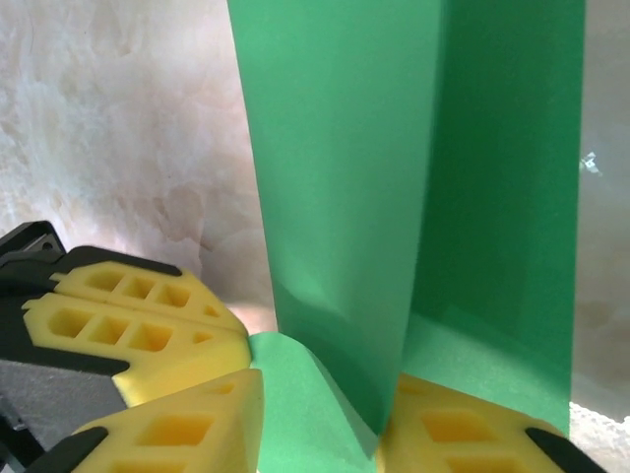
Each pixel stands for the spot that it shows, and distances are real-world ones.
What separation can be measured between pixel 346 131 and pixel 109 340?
0.090 meters

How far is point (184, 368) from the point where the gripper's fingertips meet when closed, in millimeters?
40

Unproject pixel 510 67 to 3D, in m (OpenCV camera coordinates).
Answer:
(0.041, -0.036, 0.081)

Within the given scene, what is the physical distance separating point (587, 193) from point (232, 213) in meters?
0.115

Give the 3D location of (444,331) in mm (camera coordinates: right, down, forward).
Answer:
(35, 25, 106)

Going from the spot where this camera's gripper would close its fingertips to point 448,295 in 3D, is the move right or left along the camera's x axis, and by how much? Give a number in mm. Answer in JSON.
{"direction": "right", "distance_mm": 35}

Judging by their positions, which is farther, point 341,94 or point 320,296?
point 320,296

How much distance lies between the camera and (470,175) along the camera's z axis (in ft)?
0.299

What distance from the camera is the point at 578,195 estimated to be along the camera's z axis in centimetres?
8.1

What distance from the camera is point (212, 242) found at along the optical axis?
16.5cm

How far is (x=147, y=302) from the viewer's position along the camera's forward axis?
4.85 inches

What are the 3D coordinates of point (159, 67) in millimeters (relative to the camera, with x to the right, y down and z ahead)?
(-65, -72, 160)

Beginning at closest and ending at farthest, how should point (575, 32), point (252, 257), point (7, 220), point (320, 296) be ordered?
1. point (575, 32)
2. point (320, 296)
3. point (252, 257)
4. point (7, 220)

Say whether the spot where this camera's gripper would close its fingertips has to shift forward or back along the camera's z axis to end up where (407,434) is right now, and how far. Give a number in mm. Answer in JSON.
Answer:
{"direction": "back", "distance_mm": 31}

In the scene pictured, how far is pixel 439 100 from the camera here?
3.53 inches

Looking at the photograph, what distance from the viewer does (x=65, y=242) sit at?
27.7cm

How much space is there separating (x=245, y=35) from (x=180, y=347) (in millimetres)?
99

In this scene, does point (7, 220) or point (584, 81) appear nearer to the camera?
point (584, 81)

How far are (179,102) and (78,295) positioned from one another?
8.4 cm

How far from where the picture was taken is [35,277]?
0.122 metres

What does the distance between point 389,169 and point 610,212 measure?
4.9 centimetres

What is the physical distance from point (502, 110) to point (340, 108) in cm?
4.0

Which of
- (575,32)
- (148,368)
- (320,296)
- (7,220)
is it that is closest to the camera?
(575,32)

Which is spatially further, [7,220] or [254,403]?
[7,220]

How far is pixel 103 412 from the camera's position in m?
0.098

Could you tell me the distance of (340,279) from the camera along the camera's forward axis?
11.7 cm

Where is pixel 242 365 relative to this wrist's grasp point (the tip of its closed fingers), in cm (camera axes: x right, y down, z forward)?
(-2.3, 0.3, 2.5)
